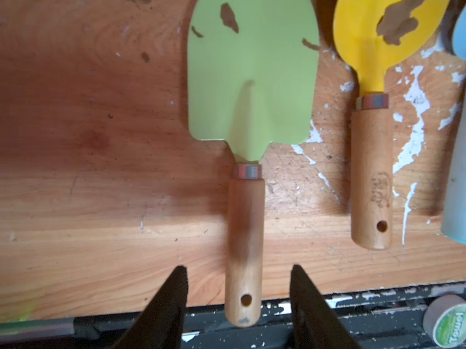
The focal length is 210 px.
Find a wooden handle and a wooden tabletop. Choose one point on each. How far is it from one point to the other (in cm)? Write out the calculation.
Wooden handle: pixel (371, 163), depth ≈ 12.6 cm
Wooden tabletop: pixel (60, 204), depth ≈ 12.8 cm
Offset across the image ≈ 18.9 cm
Depth offset = 12.8 - 12.6 = 0.2 cm
Straight-line distance = √(offset across the image² + depth offset²) = √(18.9² + 0.2²) = 18.9 cm
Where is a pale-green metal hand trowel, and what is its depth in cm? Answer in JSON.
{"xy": [252, 72], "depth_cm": 12.6}
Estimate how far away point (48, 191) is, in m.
0.126
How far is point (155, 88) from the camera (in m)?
0.122
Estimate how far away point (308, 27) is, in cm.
12.1
